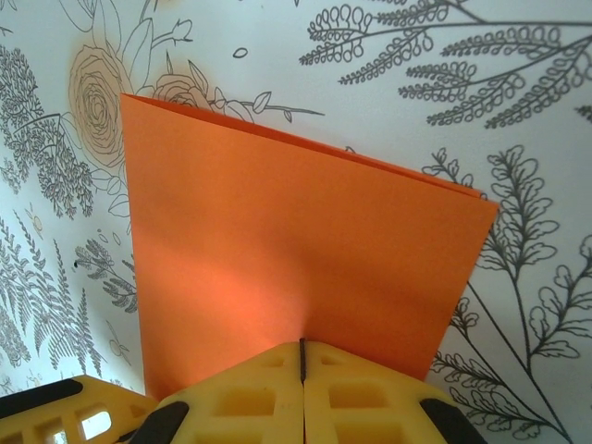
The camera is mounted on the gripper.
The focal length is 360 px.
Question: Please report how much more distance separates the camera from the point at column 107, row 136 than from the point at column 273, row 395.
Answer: ~2.1 inches

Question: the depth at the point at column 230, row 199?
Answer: ~3.6 inches

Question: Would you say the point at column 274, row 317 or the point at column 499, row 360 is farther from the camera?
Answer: the point at column 274, row 317

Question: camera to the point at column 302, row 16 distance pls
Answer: ~2.8 inches

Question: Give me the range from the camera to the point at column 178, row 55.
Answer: ~3.7 inches

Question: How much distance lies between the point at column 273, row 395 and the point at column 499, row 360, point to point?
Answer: ~1.7 inches

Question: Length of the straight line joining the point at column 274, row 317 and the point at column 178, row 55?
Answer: ~2.9 inches

